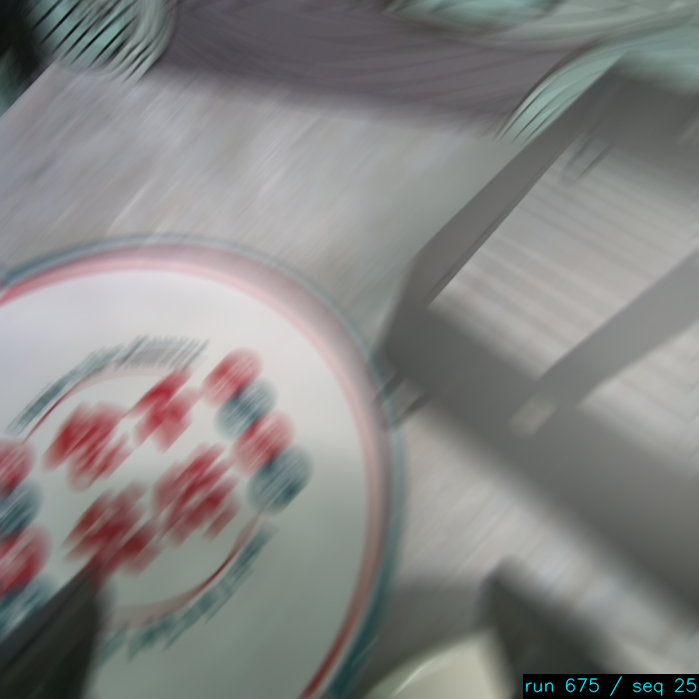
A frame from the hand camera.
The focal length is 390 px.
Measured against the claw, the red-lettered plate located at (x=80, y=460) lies left.
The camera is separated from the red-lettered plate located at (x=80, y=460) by 15 centimetres.
